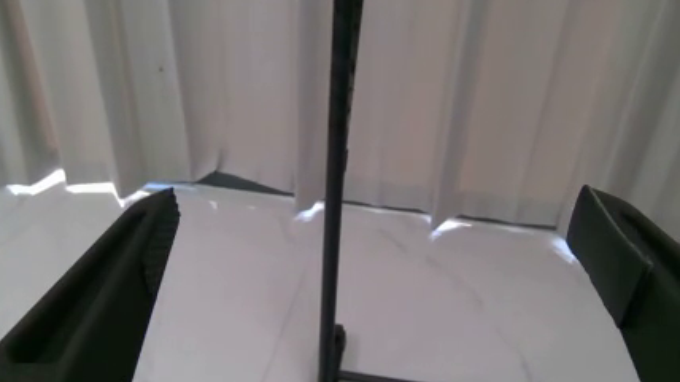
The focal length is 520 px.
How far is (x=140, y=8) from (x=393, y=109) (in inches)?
27.09

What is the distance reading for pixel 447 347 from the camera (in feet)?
3.566

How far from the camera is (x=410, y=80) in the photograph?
1.327m

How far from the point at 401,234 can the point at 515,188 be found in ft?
1.125

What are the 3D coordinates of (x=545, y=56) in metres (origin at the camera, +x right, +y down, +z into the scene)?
(0.496, -0.322, 1.262)

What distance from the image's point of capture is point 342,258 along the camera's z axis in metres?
1.331

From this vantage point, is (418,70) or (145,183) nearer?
(418,70)

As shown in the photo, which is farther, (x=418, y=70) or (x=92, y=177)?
(x=92, y=177)

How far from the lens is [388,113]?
1378 millimetres

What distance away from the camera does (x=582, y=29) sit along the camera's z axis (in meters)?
1.226

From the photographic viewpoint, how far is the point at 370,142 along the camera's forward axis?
4.688 feet

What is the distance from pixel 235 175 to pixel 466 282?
0.742 meters

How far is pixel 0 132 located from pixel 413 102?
45.99 inches

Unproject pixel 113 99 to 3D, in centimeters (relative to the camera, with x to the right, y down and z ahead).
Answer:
(-61.4, -24.7, 140.2)

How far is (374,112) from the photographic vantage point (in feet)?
4.535

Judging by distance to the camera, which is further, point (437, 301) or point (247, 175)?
point (247, 175)

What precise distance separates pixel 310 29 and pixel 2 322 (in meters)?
0.945

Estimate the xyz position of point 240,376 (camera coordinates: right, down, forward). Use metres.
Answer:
(-0.192, 0.359, 0.977)

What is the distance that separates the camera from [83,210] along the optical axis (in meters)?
1.417

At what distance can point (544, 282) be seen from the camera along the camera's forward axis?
1305 mm

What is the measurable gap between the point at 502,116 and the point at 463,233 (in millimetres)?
333
